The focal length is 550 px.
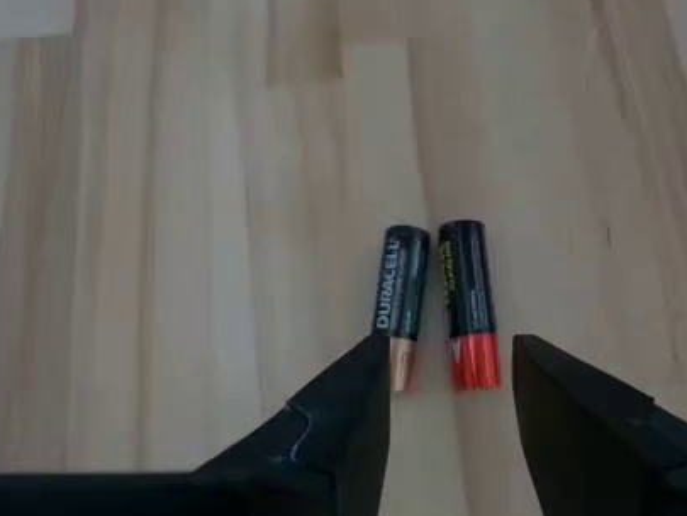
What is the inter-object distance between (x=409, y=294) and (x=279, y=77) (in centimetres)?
9.2

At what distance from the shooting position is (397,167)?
18.0 cm

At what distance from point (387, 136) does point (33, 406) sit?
0.139 meters

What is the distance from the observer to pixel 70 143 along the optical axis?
0.199 metres

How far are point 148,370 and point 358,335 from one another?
0.066m

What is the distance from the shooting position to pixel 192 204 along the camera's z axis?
187 millimetres

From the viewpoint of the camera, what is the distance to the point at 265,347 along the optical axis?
0.562ft

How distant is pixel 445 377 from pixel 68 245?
0.129 meters

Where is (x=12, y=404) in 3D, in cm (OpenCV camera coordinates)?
(-10.1, 4.5, 17.8)

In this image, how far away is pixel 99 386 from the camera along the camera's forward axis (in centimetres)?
17.6

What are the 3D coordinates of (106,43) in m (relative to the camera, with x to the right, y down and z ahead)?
(-0.085, -0.077, 0.208)

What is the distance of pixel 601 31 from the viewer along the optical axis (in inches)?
7.20

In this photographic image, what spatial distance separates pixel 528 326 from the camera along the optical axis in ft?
0.530

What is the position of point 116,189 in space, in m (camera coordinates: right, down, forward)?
(-0.075, -0.023, 0.192)

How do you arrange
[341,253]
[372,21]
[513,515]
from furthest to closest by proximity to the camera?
[372,21], [341,253], [513,515]

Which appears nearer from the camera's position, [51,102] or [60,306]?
[60,306]

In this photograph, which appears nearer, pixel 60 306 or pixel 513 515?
pixel 513 515

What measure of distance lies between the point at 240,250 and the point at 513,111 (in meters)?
0.101

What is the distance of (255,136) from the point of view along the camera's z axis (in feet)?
0.624

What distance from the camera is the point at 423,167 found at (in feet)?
0.588

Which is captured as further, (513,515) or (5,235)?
(5,235)

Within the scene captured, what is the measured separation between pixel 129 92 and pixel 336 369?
6.08 inches

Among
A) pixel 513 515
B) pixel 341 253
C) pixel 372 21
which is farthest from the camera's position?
pixel 372 21
